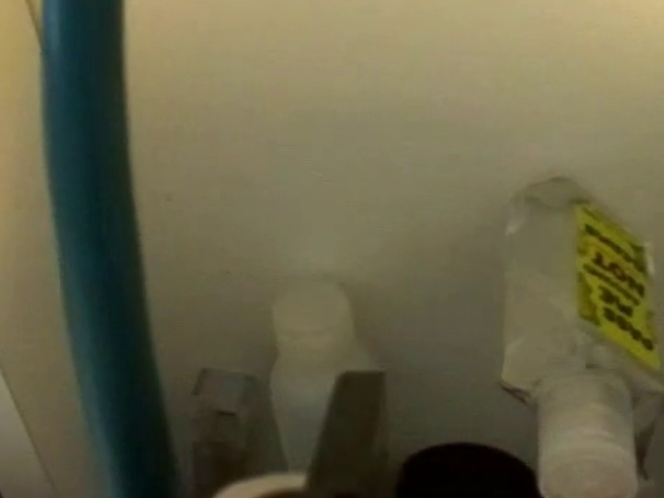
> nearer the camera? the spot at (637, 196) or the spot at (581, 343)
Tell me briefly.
The spot at (581, 343) is the nearer one.
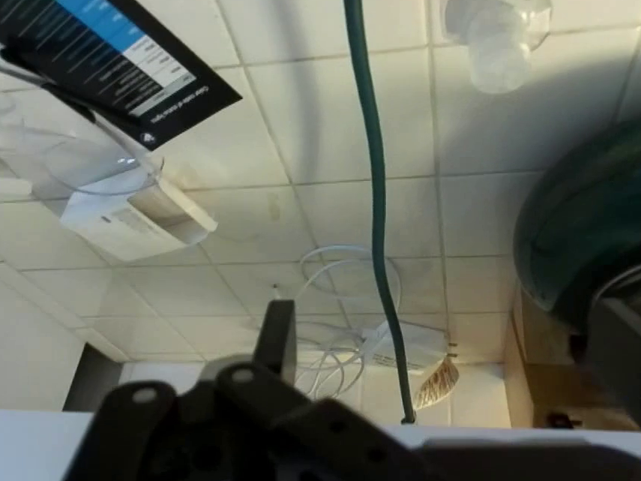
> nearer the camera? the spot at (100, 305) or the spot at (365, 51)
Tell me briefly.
The spot at (365, 51) is the nearer one.
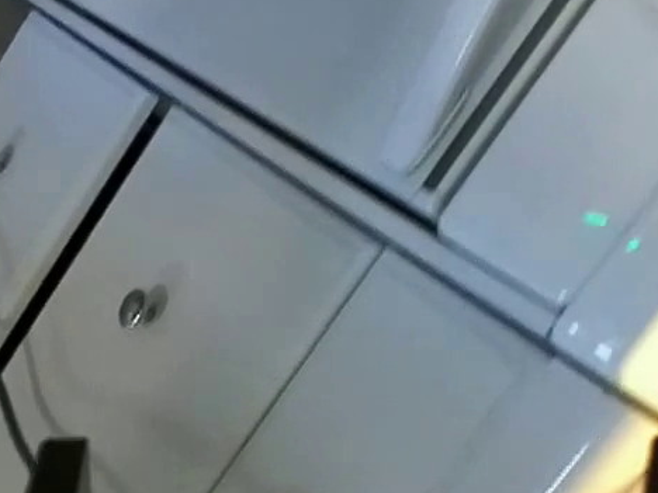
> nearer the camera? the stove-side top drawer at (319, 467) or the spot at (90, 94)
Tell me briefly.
The stove-side top drawer at (319, 467) is the nearer one.
